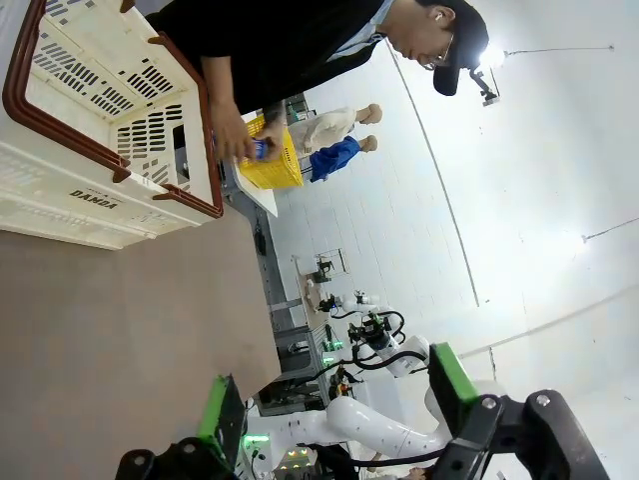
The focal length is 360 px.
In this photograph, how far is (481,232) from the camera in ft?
13.820

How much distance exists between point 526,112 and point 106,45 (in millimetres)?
5111

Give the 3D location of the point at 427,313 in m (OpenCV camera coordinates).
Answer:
(1.429, 0.817, 4.311)

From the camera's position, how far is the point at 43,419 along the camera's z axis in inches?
11.56

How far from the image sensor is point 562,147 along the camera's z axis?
3.963 meters

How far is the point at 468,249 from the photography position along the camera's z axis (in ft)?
13.909

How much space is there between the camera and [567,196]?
12.992 feet

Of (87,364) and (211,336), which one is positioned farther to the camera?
(211,336)

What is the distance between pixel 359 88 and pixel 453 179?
174.9cm

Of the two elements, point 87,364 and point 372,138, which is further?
point 372,138

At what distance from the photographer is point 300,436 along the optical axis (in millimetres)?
1059

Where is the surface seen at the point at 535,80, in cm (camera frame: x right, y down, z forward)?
(311.6, -233.8, 402.0)

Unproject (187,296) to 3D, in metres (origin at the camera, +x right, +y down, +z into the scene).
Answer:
(-0.281, 0.109, 0.771)

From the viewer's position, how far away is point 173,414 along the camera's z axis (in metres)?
0.573

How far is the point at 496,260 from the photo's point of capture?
13.661 feet

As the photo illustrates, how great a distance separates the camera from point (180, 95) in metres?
0.559

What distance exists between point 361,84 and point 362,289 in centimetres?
274.0

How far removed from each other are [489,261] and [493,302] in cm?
52.2

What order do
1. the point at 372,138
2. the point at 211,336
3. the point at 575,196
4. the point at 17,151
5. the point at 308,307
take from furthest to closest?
the point at 575,196 > the point at 372,138 > the point at 308,307 > the point at 211,336 > the point at 17,151

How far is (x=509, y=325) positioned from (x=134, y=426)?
15.220ft

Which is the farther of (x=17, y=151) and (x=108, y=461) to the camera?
(x=108, y=461)

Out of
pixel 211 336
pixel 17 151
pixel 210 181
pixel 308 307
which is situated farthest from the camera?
pixel 308 307

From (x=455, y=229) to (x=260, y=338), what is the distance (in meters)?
3.674
